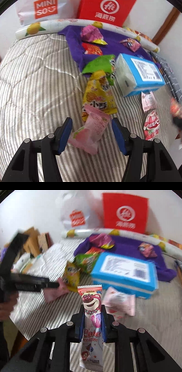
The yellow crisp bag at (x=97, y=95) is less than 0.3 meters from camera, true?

yes

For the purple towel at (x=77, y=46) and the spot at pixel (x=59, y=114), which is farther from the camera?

the purple towel at (x=77, y=46)

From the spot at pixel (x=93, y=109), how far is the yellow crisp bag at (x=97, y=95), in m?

roughly 0.023 meters

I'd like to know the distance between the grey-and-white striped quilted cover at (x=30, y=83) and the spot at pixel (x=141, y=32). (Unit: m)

roughly 0.786 meters

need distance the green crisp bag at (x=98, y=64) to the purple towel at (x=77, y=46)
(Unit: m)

roughly 0.080 meters

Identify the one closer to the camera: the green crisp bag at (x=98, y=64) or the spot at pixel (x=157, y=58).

the green crisp bag at (x=98, y=64)

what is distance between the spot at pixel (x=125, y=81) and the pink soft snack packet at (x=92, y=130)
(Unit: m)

roughly 0.123 meters

